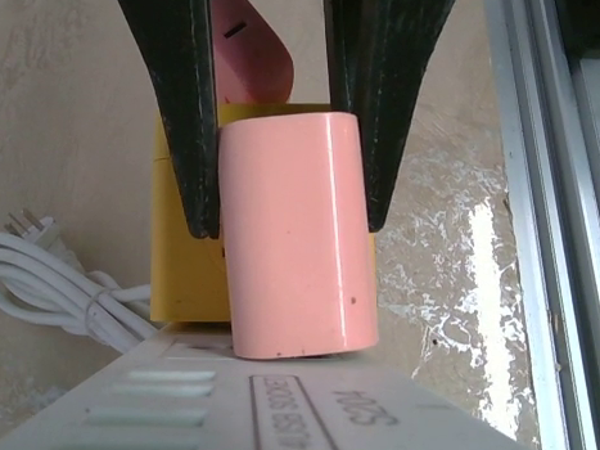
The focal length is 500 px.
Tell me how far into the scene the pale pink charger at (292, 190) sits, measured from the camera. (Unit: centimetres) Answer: Roughly 8.6 centimetres from the viewpoint.
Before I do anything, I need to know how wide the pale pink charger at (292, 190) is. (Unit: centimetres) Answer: 2.6 centimetres, roughly.
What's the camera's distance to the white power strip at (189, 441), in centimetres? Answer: 5.0 centimetres, roughly.
